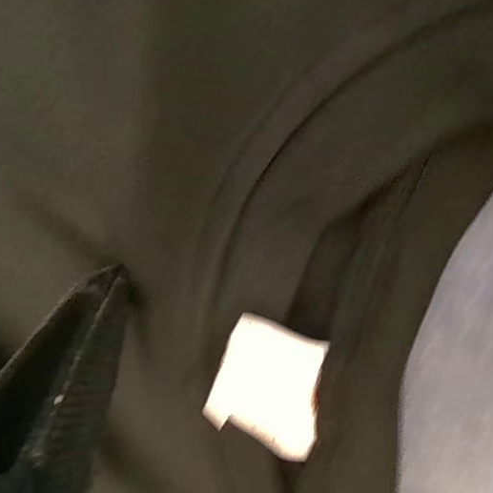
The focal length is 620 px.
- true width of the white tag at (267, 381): 0.8 inches.
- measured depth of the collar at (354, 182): 4.1 inches.
